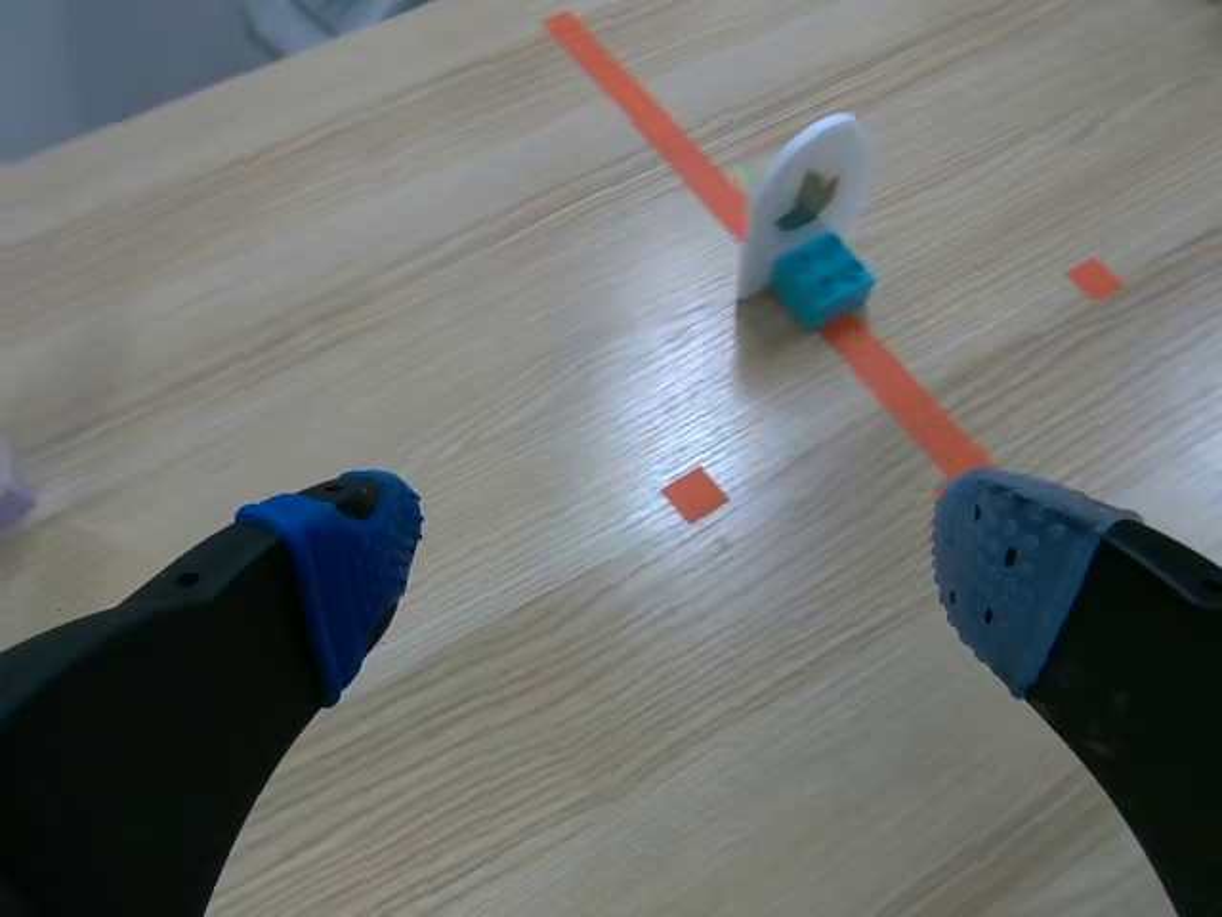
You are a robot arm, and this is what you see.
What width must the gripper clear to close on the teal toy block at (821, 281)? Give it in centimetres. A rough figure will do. ~4 cm
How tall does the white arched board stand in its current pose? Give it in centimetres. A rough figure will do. ~8 cm
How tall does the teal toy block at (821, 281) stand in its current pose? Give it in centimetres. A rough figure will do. ~2 cm
